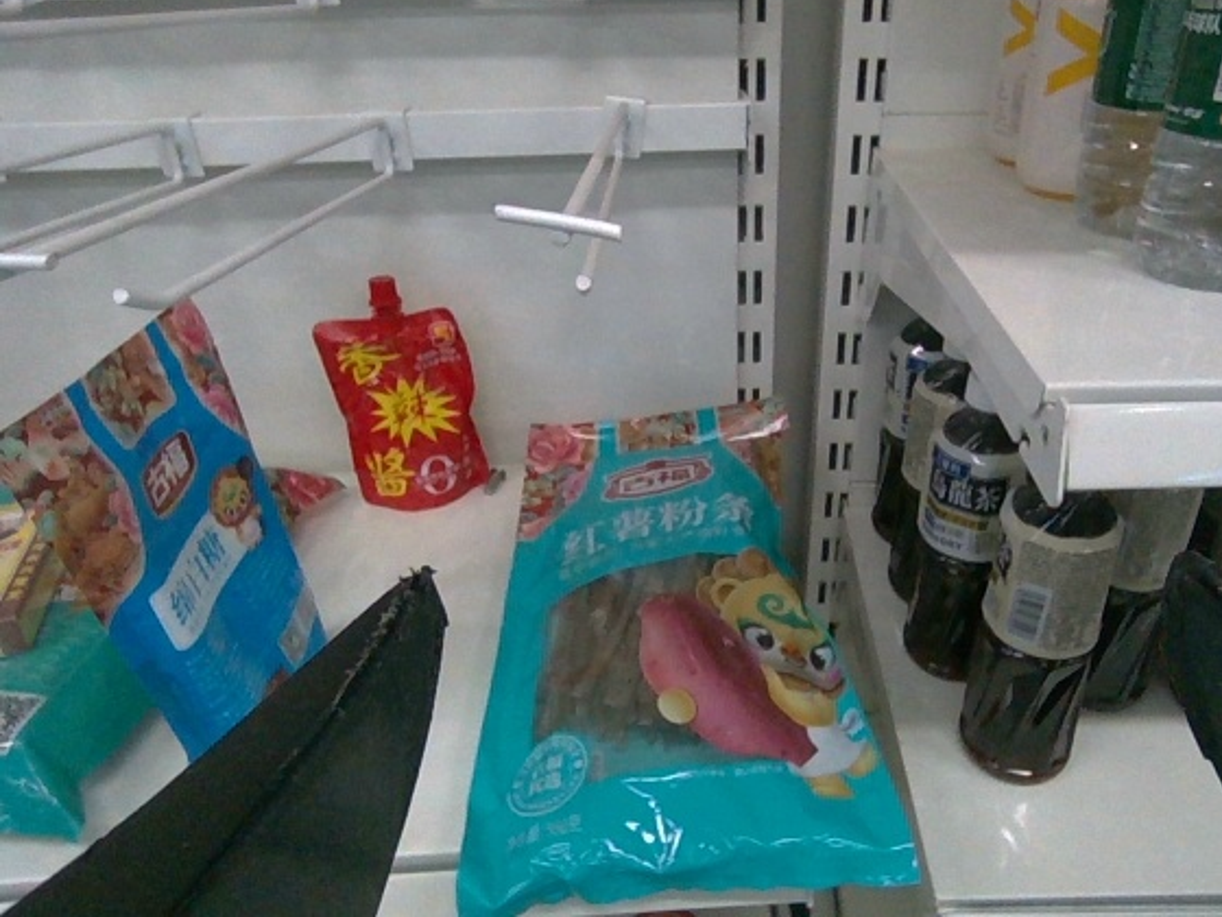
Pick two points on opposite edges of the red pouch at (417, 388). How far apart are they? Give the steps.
Real span: about 9.4 cm
Opposite edges: (341, 412), (473, 371)
Apparent span = sqrt((473 - 341)^2 + (412 - 371)^2) = 138 px
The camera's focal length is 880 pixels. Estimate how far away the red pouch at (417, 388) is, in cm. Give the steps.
Distance from the camera = focal length * real span / apparent span = 880 * 9.4 / 138 = 59.9 cm
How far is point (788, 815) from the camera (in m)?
0.384
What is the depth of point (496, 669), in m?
0.481
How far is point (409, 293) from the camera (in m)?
0.630
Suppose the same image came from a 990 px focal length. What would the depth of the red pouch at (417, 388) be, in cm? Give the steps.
Distance from the camera = focal length * real span / apparent span = 990 * 9.4 / 138 = 67.4 cm
